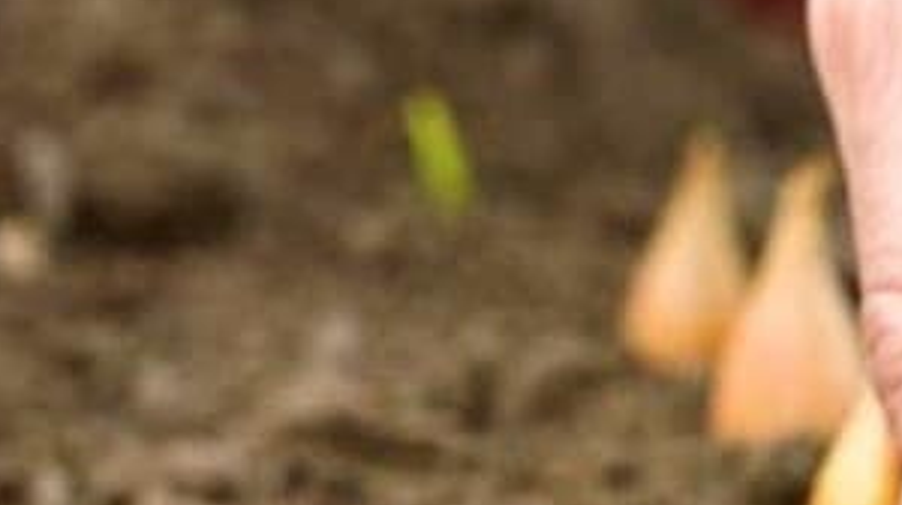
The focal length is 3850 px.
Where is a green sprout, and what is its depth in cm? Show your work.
Location: (437, 154)
Endpoints: (419, 91), (458, 217)
Span in the image = √((458 − 419)² + (217 − 91)²) = 132 px
True span ≈ 1.8 cm
Depth = focal length × true span / span in the image = 3850 × 1.8 / 132 = 52.5 cm
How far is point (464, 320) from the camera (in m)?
0.507
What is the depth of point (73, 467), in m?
0.447
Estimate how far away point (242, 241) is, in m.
0.530
